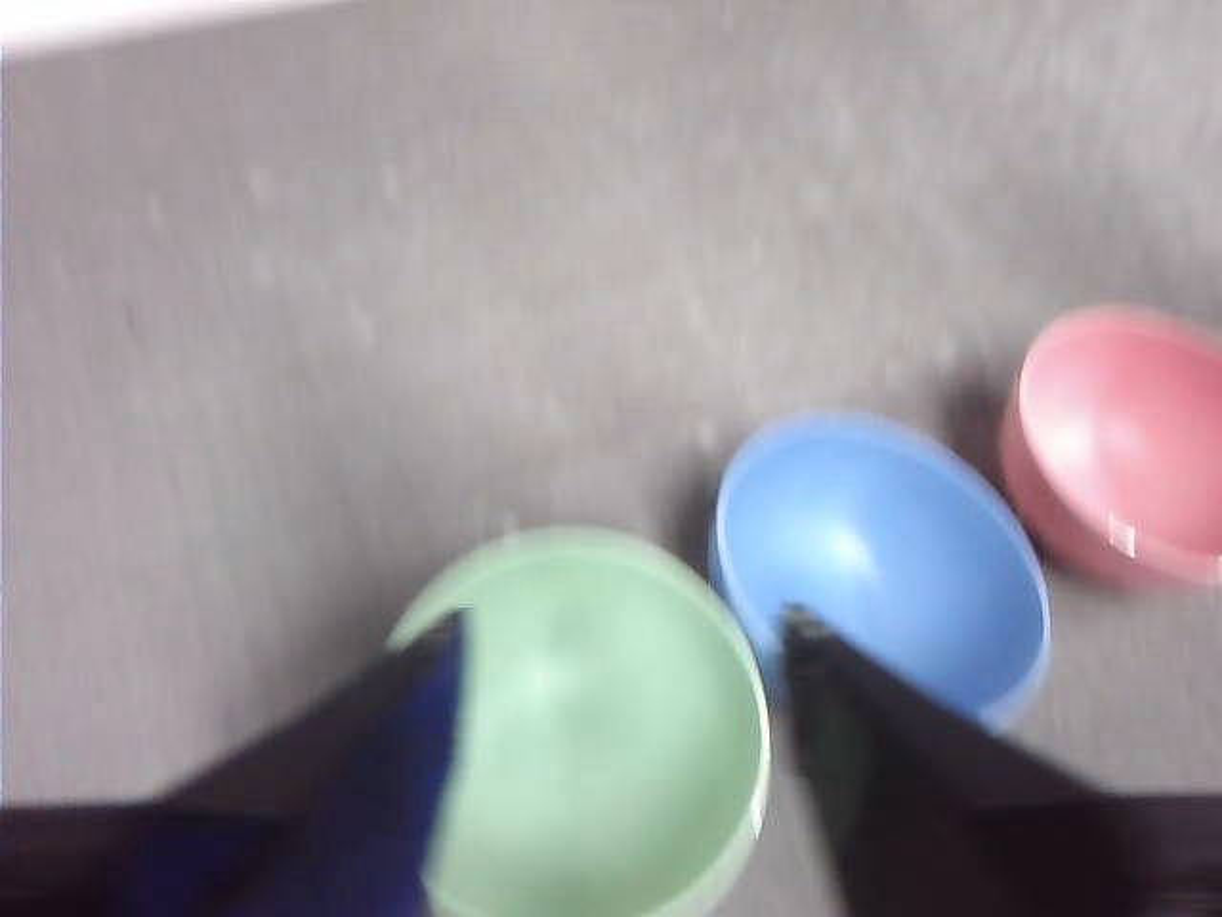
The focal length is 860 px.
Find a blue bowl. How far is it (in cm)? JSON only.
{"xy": [850, 520], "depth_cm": 45.6}
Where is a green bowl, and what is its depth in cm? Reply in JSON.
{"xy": [608, 784], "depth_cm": 38.8}
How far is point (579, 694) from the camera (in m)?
0.408
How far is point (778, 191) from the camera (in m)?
0.637
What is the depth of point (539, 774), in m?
0.392
